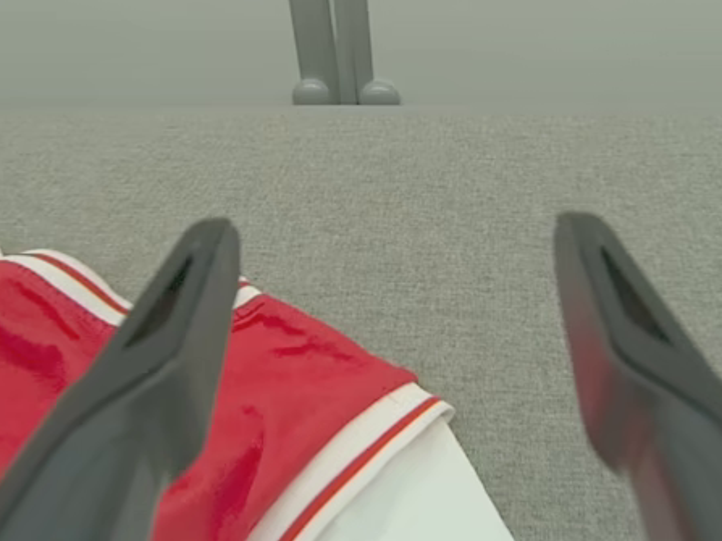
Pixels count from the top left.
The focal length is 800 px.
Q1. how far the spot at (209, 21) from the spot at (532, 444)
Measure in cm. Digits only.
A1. 61.0

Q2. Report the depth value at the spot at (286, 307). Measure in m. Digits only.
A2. 0.302

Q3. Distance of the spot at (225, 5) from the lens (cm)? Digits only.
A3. 74.5

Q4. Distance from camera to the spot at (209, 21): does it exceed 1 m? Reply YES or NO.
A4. NO

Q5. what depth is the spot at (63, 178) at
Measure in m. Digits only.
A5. 0.423

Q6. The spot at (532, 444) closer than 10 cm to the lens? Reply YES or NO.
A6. NO

